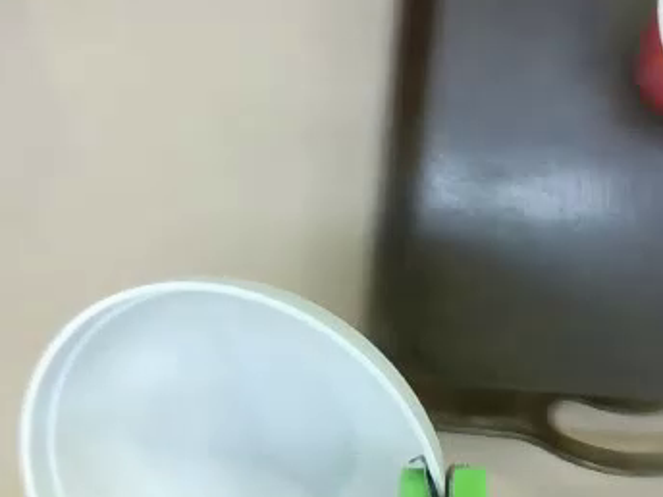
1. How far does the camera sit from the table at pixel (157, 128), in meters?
0.372 meters from the camera.
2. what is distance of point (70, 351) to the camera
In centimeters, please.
About 17.6 centimeters from the camera.
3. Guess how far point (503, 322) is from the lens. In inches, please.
Approximately 13.8 inches.
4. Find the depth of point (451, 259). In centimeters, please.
35.1 centimeters.
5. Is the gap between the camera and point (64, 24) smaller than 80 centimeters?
Yep.
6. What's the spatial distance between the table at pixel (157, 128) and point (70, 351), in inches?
Looks like 8.6 inches.
